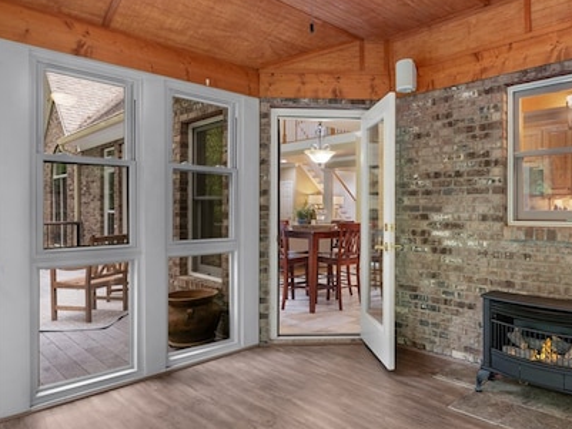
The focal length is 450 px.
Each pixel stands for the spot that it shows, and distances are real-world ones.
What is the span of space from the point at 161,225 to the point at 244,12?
5.85ft

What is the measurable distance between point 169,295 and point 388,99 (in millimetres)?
2590

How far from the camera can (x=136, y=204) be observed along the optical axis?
3.72 m

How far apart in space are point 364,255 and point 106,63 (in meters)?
2.64

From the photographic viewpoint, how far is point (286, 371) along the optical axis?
3.70 m

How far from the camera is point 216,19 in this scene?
11.5 feet

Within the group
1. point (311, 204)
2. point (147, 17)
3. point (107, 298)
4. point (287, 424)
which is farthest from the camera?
point (311, 204)

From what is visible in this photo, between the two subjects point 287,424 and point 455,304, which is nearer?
point 287,424

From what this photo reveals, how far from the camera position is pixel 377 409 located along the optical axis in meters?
2.94

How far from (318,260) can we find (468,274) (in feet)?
8.91

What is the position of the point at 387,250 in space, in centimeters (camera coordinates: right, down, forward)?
(82, 28, 356)

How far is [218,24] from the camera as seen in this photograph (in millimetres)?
3575

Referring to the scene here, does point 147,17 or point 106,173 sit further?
point 106,173

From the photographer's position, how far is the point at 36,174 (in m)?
3.25

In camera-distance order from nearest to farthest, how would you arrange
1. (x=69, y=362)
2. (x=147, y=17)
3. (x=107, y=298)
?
1. (x=147, y=17)
2. (x=69, y=362)
3. (x=107, y=298)

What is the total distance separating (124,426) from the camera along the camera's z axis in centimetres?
295

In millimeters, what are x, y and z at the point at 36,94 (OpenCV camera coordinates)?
(-1620, -799, 3238)

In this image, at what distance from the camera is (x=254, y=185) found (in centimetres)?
429

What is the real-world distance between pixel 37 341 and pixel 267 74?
9.07 feet

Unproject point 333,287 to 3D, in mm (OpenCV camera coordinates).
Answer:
(676, 1002, 6299)

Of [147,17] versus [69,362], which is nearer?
[147,17]

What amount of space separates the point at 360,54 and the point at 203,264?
264 cm

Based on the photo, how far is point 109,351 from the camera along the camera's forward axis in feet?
14.5
